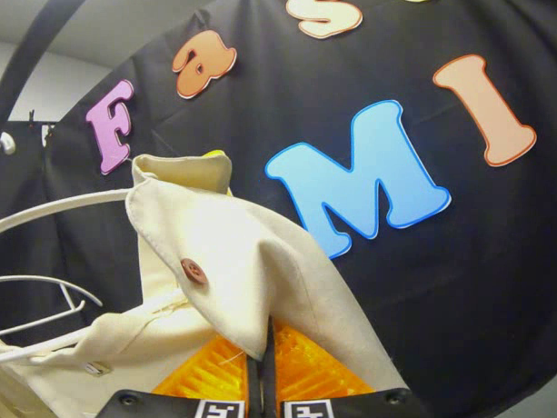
> How far is the spot at (106,166) from where the picture was taken? Tell me briefly.
I'd say 89.3 cm.
> I'd like the distance from the camera to the spot at (349,97). Tell me briefly.
It's 61.4 cm away.
> The spot at (411,136) — depth? Tell me briefly.
Maybe 56.6 cm.
> Distance of the spot at (333,205) from the lens? Tell me briefly.
It's 63.0 cm away.
> Measure the straight-line distance from the spot at (462,179) to the spot at (411,136). Tell me briefly.
Straight line: 15.4 cm.
> The spot at (333,205) from the spot at (333,202), distance? Tell me briefly.
My estimate is 0.9 cm.
